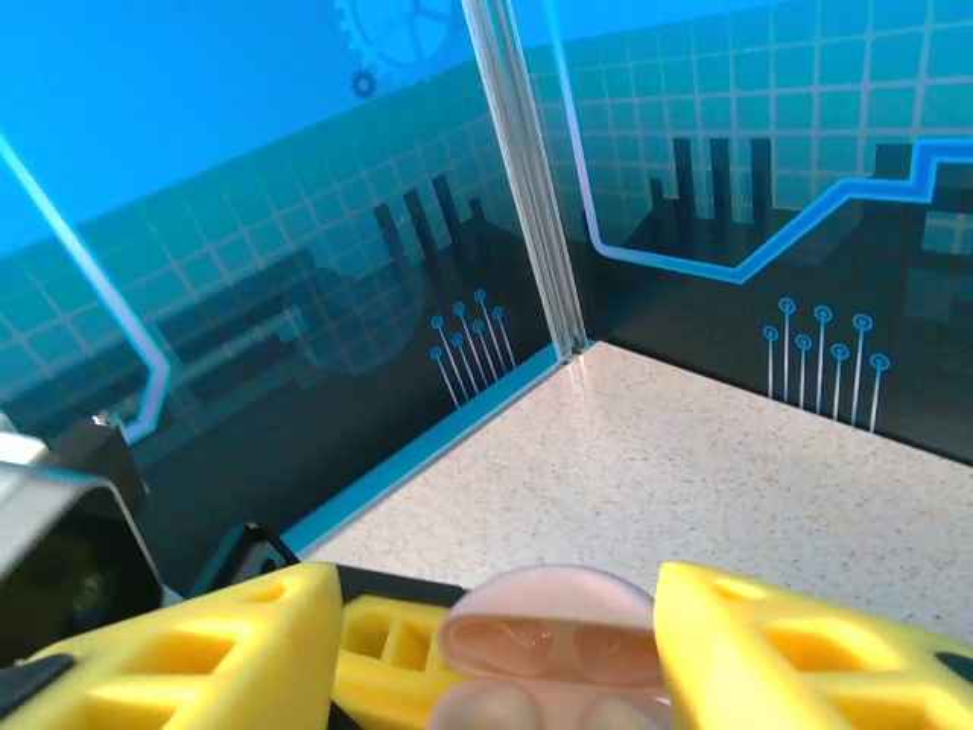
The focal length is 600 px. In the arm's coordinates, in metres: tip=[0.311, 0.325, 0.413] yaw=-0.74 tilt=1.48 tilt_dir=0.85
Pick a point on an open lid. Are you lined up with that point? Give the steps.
Open lid: at (555, 621)
Spot straight below the gripper: (535, 684)
Gap right in the image ≈ 0.007 m
Gap up in the image ≈ 0.003 m
Image right, in the arm's axes = (cos(yaw), sin(yaw)) = (cos(-0.74), sin(-0.74)) = (0.738, -0.674)
Image up, in the arm's axes = (-sin(yaw), cos(yaw)) = (0.674, 0.738)
Move = gap right × image right + gap up × image up = 0.007 × (0.738, -0.674) + 0.003 × (0.674, 0.738) = (0.007, -0.003) m
New position = tip + move = (0.311, 0.325) + (0.007, -0.003) = (0.318, 0.322) m
Length of the move = √(0.007² + (-0.003)²) = 0.008 m
Lined up (within 0.02 m)? 0.008 < 0.02, so yes
